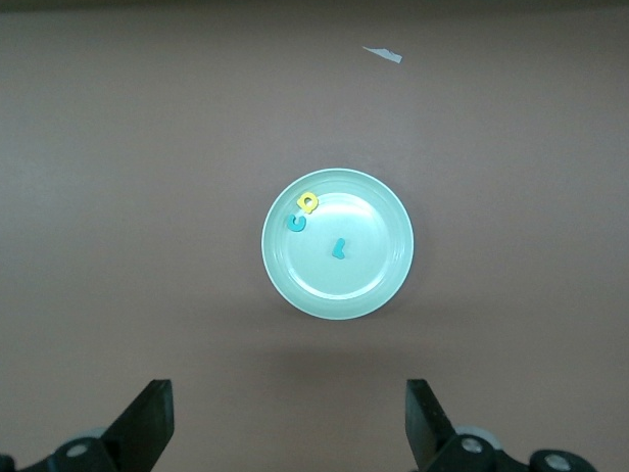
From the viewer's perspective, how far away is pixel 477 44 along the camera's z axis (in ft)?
1.71

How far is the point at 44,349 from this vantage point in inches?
22.86

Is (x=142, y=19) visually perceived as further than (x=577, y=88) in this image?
Yes

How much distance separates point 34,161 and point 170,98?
224 mm

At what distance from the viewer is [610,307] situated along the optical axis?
0.51 meters

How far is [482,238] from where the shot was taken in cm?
52.6

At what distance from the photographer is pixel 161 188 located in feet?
1.84

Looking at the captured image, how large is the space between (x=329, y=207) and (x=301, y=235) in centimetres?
5.3

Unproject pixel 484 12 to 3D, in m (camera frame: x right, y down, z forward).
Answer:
(0.225, -0.295, 0.520)

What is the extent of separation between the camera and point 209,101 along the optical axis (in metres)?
0.55

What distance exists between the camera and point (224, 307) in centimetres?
55.7

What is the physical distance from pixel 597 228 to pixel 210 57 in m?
0.57

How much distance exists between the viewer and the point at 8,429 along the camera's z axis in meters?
0.59

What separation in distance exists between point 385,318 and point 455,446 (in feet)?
1.45

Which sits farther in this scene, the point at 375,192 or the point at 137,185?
the point at 137,185

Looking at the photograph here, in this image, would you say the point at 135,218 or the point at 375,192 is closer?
the point at 375,192

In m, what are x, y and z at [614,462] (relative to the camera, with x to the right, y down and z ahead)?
(0.396, 0.299, 0.518)

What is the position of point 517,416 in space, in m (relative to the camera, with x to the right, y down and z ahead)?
(0.273, 0.243, 0.526)

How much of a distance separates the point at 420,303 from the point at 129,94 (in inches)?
19.79

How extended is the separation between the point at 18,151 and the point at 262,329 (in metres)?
0.44

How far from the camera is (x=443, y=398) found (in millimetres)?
534
